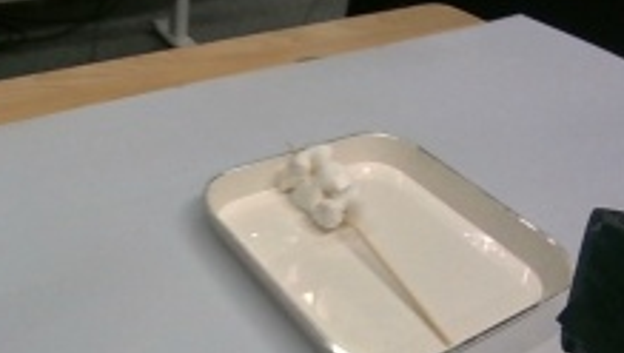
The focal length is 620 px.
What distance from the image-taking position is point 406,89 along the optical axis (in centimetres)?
50.6

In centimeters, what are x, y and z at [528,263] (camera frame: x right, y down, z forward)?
(11.1, 4.7, 34.8)

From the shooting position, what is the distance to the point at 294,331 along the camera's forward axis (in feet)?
0.931

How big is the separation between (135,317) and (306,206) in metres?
0.123

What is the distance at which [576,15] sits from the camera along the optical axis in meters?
1.110

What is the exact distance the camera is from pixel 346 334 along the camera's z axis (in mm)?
287

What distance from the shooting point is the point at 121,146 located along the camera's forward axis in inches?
14.99

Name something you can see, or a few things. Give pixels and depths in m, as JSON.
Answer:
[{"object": "tray", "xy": [514, 317], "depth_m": 0.296}]

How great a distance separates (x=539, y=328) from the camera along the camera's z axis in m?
0.315

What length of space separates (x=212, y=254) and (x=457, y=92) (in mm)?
279

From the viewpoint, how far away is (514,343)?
12.01 inches

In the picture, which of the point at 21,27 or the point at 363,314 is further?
the point at 21,27

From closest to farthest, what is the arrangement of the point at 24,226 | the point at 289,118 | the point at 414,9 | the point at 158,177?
1. the point at 24,226
2. the point at 158,177
3. the point at 289,118
4. the point at 414,9

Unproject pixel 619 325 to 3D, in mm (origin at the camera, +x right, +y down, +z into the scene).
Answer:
(37, 19, 83)

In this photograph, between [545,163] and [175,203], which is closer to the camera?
[175,203]

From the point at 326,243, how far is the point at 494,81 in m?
0.272

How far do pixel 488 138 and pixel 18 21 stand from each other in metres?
1.883

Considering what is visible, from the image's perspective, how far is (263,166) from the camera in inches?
14.14
